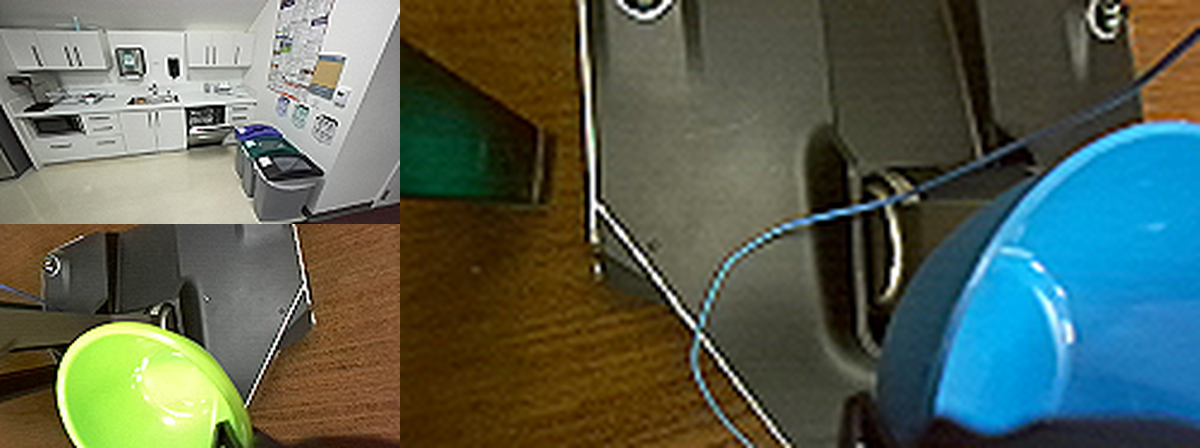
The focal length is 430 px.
Compare the depth of the spot at column 722, row 340 and the spot at column 1101, row 188. Which is farther?
=> The spot at column 722, row 340.
Checking: how far is the blue bowl at column 1074, row 306 from my camera right now?
=> 0.180 m.
How far into the scene is the spot at column 1140, row 212, counting from the camera?
=> 0.159 m.
How far is the spot at column 902, row 365 from me, looking through this camera?
=> 0.131 m.
Identify the one closer to the camera: the spot at column 826, row 383 or the spot at column 936, row 49.
=> The spot at column 826, row 383.
Need depth of the spot at column 745, row 365 from the camera.
=> 0.376 m.
How much distance lies between the spot at column 1101, row 188 and the blue bowl at column 1074, row 306, point to point?
=> 0.055 m.
